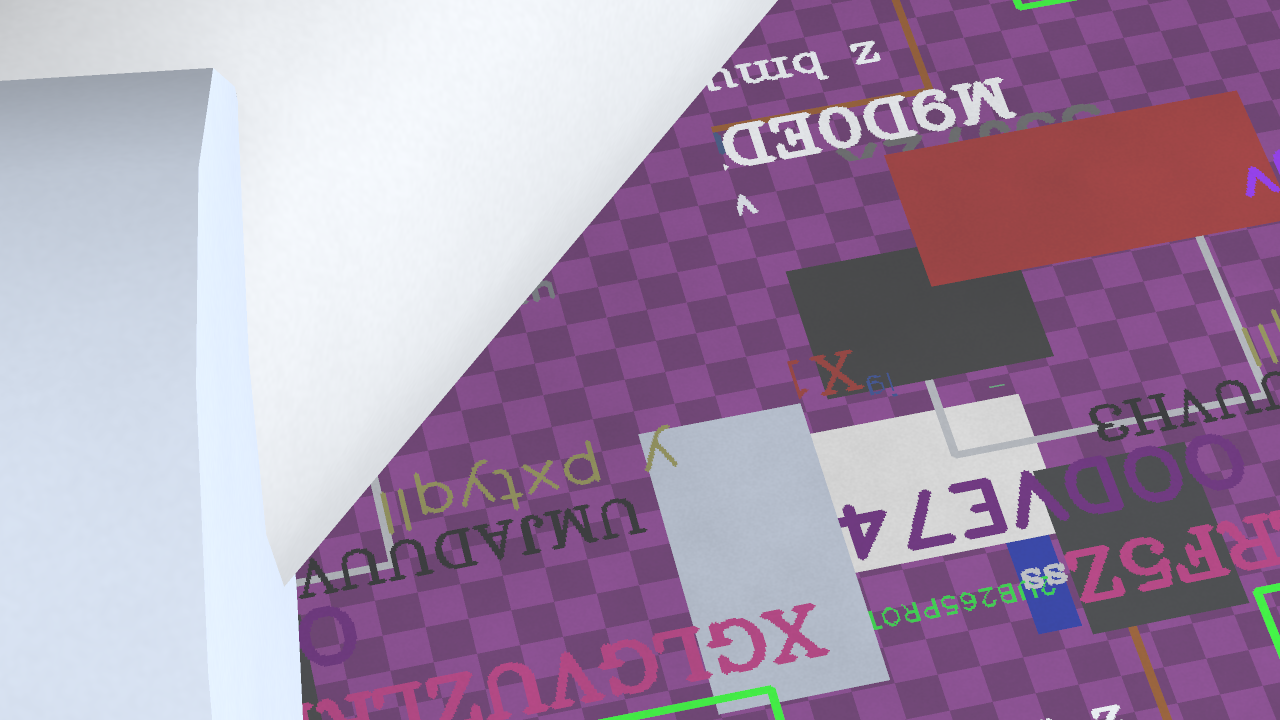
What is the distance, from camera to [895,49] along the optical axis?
0.916m

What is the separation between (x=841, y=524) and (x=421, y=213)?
514mm

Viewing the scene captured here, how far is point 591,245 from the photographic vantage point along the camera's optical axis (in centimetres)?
87.9

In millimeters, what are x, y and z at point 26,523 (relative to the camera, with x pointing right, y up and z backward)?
(-41, -11, -250)

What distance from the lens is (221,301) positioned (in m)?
0.277

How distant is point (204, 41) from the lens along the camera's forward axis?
306 mm

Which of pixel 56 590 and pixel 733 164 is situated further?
pixel 733 164

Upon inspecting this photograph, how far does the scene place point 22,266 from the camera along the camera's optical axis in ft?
0.851

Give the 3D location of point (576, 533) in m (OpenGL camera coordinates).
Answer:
(-0.014, -0.038, -0.826)

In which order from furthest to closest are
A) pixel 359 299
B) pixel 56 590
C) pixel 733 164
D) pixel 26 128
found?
pixel 733 164
pixel 359 299
pixel 26 128
pixel 56 590

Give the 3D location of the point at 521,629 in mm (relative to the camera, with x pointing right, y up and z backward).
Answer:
(-26, -58, -810)

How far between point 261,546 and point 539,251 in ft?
0.183

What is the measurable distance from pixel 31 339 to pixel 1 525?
13 millimetres

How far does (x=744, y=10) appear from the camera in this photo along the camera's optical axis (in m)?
0.374

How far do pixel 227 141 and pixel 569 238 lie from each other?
6.8 centimetres

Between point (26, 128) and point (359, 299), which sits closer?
point (26, 128)

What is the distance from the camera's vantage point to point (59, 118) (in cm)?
27.5

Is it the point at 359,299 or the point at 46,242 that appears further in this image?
the point at 359,299

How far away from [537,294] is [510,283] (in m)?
0.529

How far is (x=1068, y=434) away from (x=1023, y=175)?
7.8 centimetres

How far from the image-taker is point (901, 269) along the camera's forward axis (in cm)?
87.2

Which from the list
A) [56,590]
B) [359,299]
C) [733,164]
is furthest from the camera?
[733,164]

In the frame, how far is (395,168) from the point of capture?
0.315m
